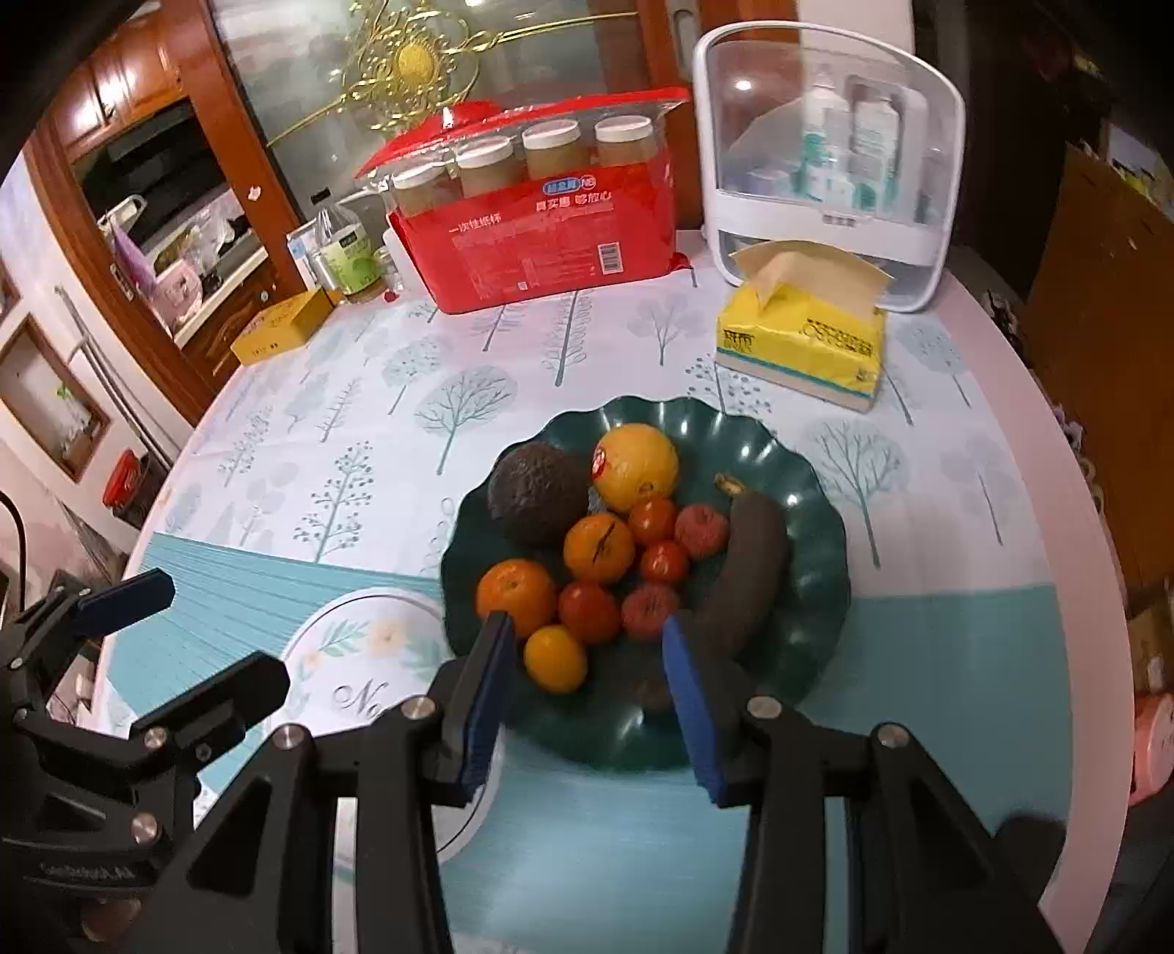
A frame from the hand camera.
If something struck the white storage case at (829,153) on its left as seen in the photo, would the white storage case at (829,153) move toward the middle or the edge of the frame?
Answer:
the edge
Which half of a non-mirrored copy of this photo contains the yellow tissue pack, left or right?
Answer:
right
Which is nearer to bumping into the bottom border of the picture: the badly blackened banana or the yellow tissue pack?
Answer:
the badly blackened banana
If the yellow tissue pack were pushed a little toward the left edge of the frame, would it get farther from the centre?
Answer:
no
